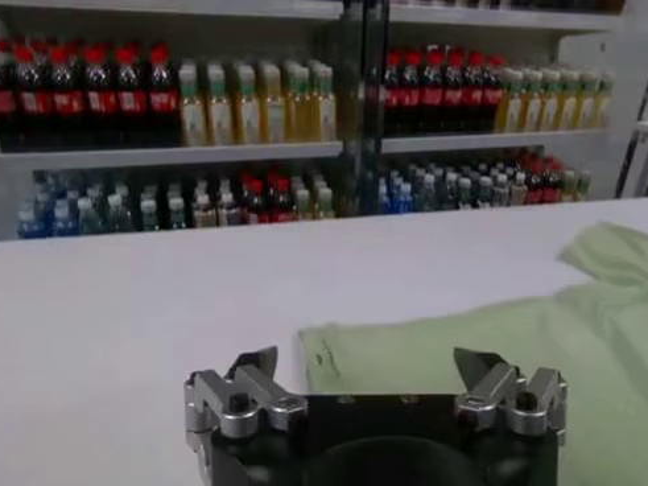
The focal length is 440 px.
| real distance the point at (x=165, y=155) to the point at (x=15, y=280) | 30.1 inches |
| Euclidean the point at (x=240, y=189)–the point at (x=601, y=235) | 39.8 inches |
| farther object (the point at (x=165, y=155) | the point at (x=601, y=235)) | the point at (x=165, y=155) |
| the point at (x=240, y=189) depth estimate | 52.5 inches |
| the point at (x=499, y=266) distance to camera | 18.9 inches |
| how much farther the point at (x=574, y=119) is than the point at (x=15, y=280) | 40.2 inches |
| the point at (x=283, y=152) observed depth | 48.1 inches |
